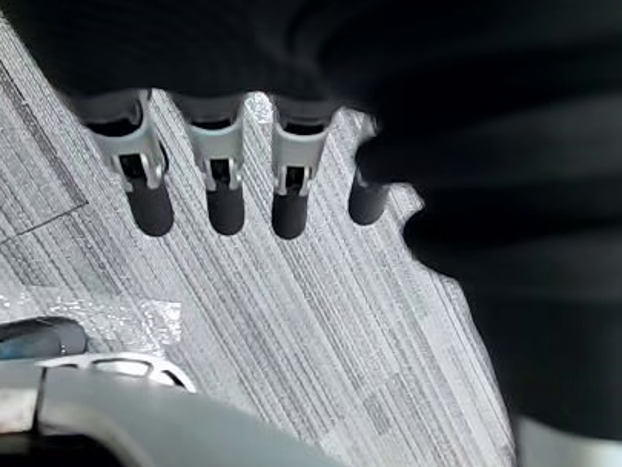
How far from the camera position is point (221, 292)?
59.7cm

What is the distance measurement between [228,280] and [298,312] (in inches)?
4.40

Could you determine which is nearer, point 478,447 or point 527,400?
point 527,400

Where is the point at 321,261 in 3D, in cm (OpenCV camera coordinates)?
(1.4, 4.1, 65.8)

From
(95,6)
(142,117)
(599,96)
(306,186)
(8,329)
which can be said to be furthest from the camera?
(8,329)

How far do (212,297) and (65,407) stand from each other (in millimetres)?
507

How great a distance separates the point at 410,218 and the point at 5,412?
94 millimetres

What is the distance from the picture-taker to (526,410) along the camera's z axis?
0.067m

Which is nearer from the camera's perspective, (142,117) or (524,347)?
(524,347)

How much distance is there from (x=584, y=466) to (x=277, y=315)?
578mm

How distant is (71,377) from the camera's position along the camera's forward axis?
0.104 m

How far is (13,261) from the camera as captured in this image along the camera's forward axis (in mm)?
506

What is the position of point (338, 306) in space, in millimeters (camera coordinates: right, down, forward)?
(39, 106, 668)

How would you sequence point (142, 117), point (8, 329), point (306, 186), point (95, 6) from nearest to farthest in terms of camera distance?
1. point (95, 6)
2. point (142, 117)
3. point (306, 186)
4. point (8, 329)

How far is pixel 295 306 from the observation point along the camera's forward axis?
0.640 meters

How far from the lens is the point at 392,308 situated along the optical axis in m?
0.707

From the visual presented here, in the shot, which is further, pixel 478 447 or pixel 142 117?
pixel 478 447

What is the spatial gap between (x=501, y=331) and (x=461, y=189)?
20 mm

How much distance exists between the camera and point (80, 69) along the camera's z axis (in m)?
0.088

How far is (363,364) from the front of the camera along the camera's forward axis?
68.4 centimetres

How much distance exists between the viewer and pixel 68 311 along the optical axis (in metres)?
0.528

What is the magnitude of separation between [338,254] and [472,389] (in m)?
0.350

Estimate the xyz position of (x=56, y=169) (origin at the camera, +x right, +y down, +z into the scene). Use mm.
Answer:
(-300, -75, 530)
